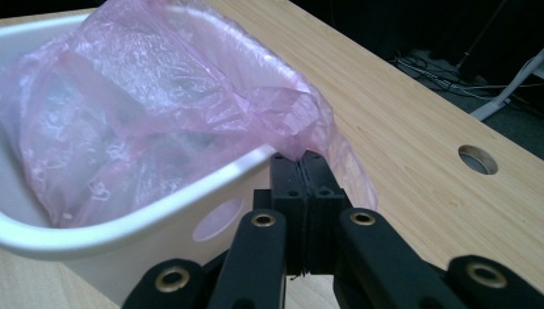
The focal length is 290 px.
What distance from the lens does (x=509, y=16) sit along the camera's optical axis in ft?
5.19

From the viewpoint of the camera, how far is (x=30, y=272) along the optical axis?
204mm

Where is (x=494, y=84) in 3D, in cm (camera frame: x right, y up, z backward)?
(139.7, 43.7, -178.0)

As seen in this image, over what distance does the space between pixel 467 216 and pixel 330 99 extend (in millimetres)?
213

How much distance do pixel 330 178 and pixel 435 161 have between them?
1.040ft

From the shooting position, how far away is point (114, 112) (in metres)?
0.14

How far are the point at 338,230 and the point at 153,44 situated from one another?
5.75 inches

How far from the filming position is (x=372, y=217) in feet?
0.23

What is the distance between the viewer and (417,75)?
1806mm

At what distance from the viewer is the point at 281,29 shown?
513 millimetres

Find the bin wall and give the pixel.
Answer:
(157, 228)

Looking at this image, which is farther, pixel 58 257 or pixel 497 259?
pixel 497 259

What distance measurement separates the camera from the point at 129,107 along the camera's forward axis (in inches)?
5.52

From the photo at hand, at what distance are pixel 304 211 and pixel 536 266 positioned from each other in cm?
32.4

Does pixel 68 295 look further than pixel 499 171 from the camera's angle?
No

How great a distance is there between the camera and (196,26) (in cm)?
16.9

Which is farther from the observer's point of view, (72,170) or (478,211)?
(478,211)

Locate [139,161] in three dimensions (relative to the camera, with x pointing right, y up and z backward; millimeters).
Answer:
(-60, -3, -130)

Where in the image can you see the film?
(164,96)
